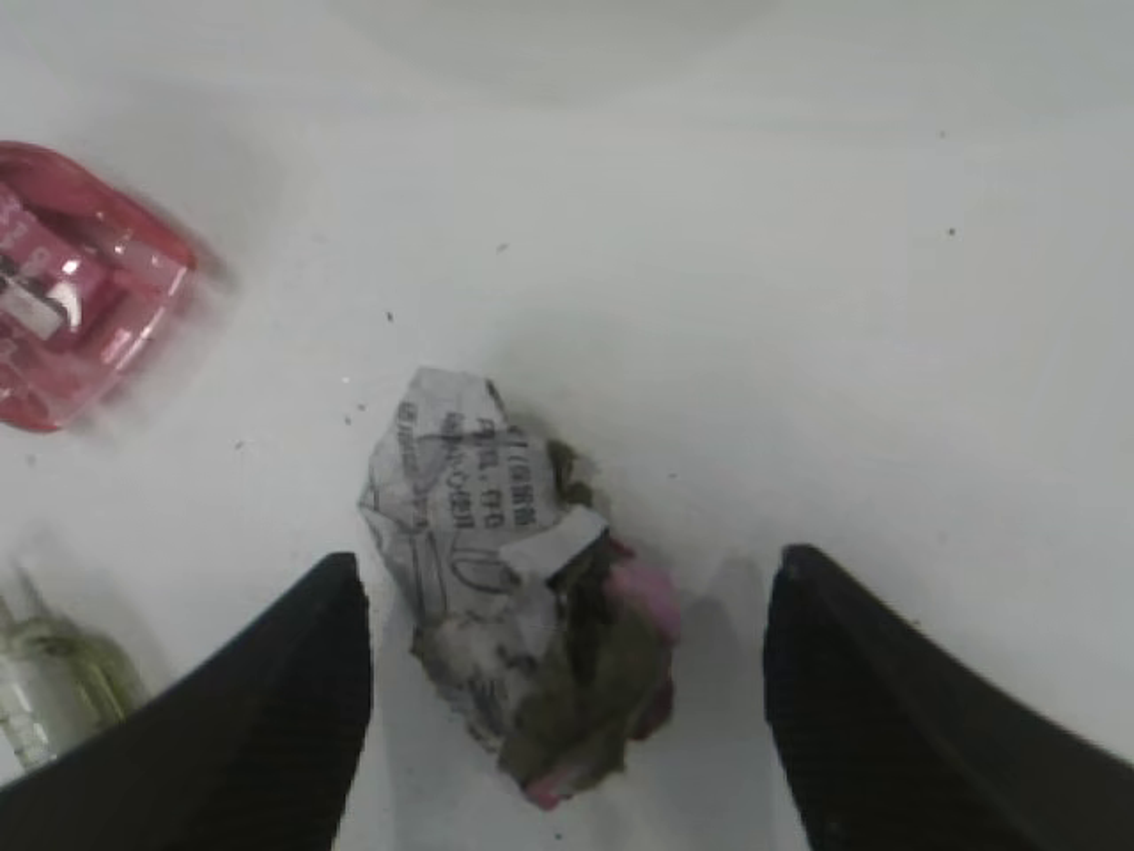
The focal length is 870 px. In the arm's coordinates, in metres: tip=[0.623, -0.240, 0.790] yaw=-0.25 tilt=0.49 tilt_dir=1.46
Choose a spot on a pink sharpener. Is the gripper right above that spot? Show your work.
Pink sharpener: pixel (71, 286)
Where the gripper would land: (561, 574)
Offset right in the picture: about -0.072 m
Offset up in the picture: about 0.042 m
Picture right, in the arm's axes = (cos(yaw), sin(yaw)) = (cos(-0.25), sin(-0.25)) = (0.969, -0.247)
Picture up, in the arm's axes = (-sin(yaw), cos(yaw)) = (0.247, 0.969)
Move = offset right * picture right + offset up * picture up = -0.072 * (0.969, -0.247) + 0.042 * (0.247, 0.969) = (-0.059, 0.058) m
Goal = tip + move = (0.623, -0.240) + (-0.059, 0.058) = (0.564, -0.182) m
Distance to move = sqrt((-0.059)^2 + 0.058^2) = 0.083 m
Lined up (within 0.02 m)? 0.083 >= 0.02, so no
